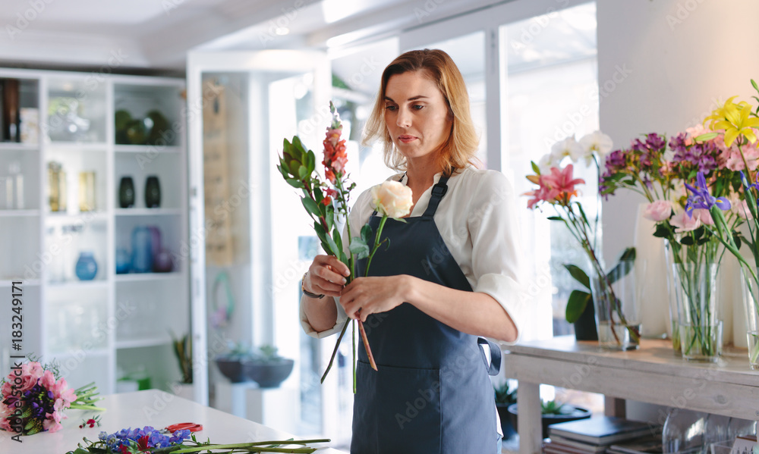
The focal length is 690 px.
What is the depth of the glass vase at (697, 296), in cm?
195.9
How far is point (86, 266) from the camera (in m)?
4.770
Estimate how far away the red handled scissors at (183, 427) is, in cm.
171.9
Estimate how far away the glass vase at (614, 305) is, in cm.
221.9
